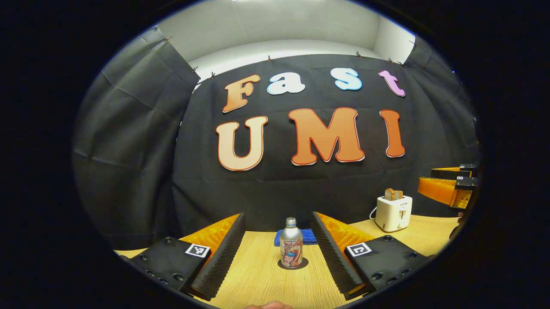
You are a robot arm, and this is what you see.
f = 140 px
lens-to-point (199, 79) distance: 105cm.
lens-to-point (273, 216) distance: 59cm.
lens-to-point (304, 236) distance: 42cm.
